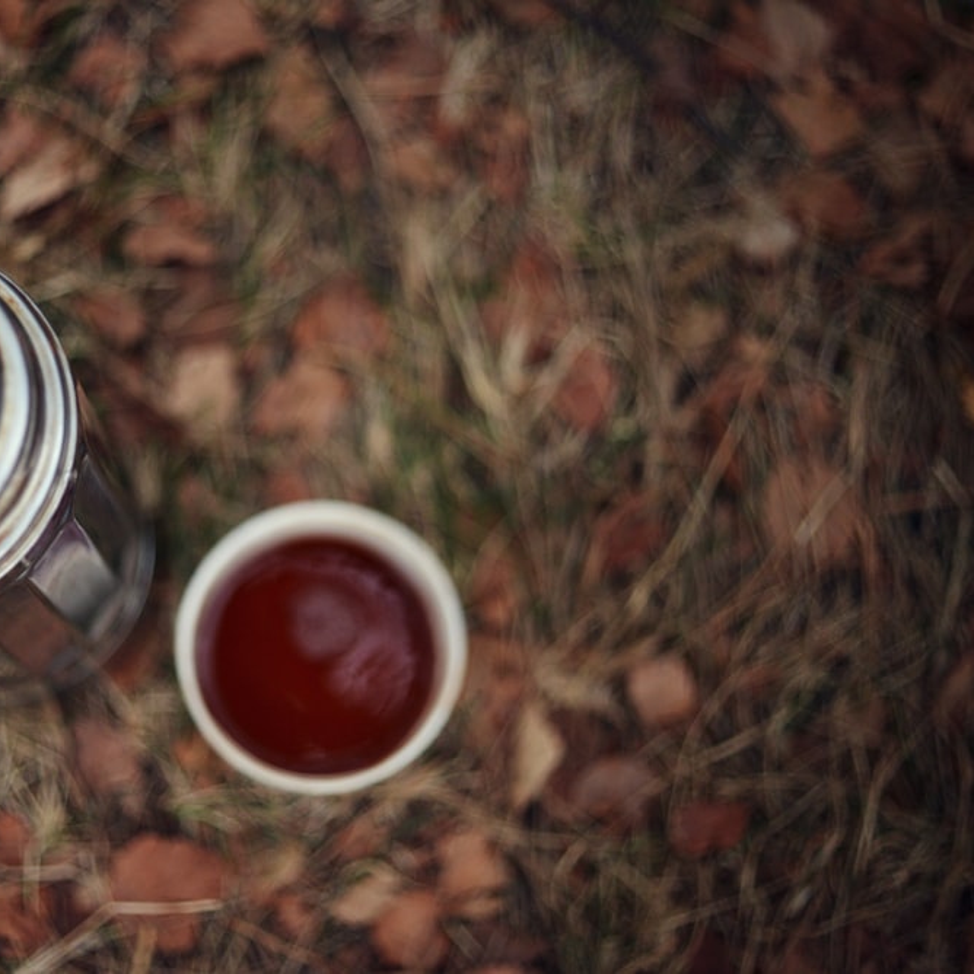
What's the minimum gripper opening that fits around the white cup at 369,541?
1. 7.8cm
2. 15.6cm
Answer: 1.
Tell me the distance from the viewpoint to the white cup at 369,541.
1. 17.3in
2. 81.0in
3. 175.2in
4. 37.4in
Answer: 1.
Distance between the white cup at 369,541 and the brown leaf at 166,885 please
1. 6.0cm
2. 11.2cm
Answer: 2.
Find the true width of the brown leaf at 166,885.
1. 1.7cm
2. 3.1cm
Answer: 2.
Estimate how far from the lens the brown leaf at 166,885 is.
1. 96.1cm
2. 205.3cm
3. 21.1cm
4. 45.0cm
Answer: 4.
